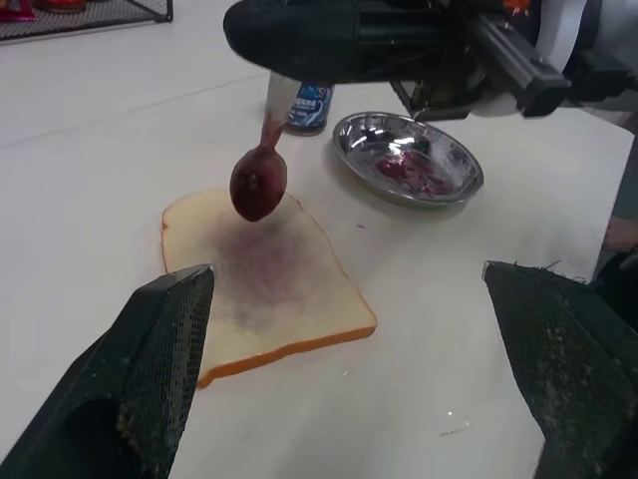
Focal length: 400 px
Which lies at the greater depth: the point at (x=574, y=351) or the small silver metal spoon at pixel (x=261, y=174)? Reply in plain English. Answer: Comparing how far the point at (x=574, y=351) and the small silver metal spoon at pixel (x=261, y=174) are from the camera, the farther is the small silver metal spoon at pixel (x=261, y=174).
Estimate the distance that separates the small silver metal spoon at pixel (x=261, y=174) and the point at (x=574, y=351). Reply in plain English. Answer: The 3D distance between the small silver metal spoon at pixel (x=261, y=174) and the point at (x=574, y=351) comes to 17 centimetres.
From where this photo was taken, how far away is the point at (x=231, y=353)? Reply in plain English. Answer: The point at (x=231, y=353) sits 19 centimetres from the camera.
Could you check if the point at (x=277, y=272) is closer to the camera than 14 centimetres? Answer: No
